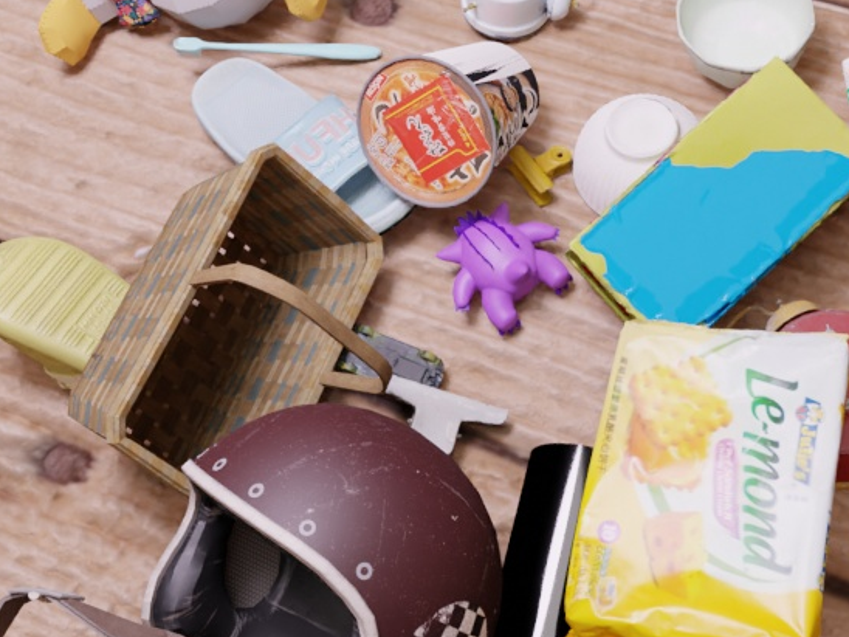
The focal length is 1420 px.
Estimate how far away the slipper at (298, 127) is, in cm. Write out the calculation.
Edges: (191, 94), (410, 205)
Physical size across the view ~ 20.5 cm
Apparent size = sqrt((410 - 191)**2 + (205 - 94)**2) = 246 px
Distance from the camera = focal length * physical size / apparent size = 1420 * 20.5 / 246 = 118.3 cm
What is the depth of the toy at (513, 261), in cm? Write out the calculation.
Edges: (470, 212), (513, 332)
Physical size across the view ~ 10.1 cm
Apparent size = sqrt((513 - 470)**2 + (332 - 212)**2) = 127 px
Distance from the camera = focal length * physical size / apparent size = 1420 * 10.1 / 127 = 112.9 cm
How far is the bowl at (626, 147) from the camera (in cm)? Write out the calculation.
Edges: (581, 199), (684, 105)
Physical size across the view ~ 11.3 cm
Apparent size = sqrt((684 - 581)**2 + (199 - 105)**2) = 139 px
Distance from the camera = focal length * physical size / apparent size = 1420 * 11.3 / 139 = 115.4 cm
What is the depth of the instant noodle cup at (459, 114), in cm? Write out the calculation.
Edges: (356, 114), (537, 114)
Physical size across the view ~ 14.6 cm
Apparent size = 537 - 356 = 181 px
Distance from the camera = focal length * physical size / apparent size = 1420 * 14.6 / 181 = 114.5 cm
